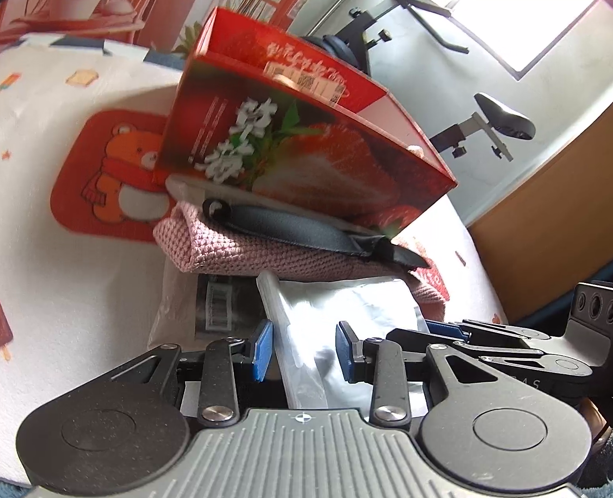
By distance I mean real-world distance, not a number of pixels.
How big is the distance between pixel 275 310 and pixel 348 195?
179 millimetres

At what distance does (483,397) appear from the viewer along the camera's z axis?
5.8 centimetres

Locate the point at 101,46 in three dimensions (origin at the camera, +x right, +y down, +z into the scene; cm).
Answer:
(-34.6, -34.9, 31.3)

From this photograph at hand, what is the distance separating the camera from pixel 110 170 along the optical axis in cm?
21.8

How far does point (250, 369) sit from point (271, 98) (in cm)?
18.1

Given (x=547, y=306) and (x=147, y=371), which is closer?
(x=147, y=371)

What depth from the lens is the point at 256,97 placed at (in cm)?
19.1

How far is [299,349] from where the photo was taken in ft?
0.478

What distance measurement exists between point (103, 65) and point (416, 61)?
1.276 m

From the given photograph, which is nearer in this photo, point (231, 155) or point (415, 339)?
point (415, 339)

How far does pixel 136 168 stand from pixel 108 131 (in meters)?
0.067

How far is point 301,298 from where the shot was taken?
176 millimetres

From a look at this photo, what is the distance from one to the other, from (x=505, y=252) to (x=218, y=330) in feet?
2.290

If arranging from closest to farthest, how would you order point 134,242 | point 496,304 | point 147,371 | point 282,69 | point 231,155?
point 147,371 → point 134,242 → point 231,155 → point 282,69 → point 496,304

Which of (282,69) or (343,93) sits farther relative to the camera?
(343,93)

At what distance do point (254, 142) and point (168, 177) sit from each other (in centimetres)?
8.3

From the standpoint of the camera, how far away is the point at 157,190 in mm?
238

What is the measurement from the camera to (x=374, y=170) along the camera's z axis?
276mm

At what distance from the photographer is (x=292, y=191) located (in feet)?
0.920

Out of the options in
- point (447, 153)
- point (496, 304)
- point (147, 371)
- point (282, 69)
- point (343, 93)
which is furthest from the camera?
point (447, 153)

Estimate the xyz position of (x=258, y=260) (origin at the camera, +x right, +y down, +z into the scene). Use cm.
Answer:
(-3.0, 0.7, 18.2)

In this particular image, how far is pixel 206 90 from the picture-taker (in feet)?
0.581

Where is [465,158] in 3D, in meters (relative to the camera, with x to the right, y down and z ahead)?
(0.692, -0.399, 1.103)
